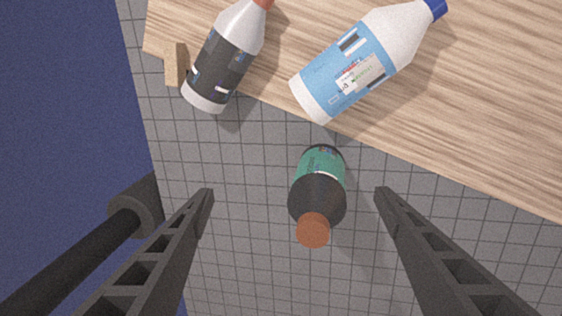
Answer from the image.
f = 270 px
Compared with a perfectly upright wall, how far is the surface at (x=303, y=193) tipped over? 30 deg.
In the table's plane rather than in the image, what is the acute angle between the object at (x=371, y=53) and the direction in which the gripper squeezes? 39 deg.
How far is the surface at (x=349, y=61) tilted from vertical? 76 deg.
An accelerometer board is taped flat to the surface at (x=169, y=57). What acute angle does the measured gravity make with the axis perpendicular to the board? 0 deg.
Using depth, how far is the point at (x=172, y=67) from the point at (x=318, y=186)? 0.24 meters.
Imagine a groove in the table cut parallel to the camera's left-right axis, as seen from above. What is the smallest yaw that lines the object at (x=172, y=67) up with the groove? 83 deg.
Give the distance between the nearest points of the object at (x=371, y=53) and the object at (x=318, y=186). 0.04 meters.
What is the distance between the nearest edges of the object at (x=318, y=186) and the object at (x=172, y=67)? 0.19 meters.
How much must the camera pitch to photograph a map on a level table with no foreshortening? 25 deg.
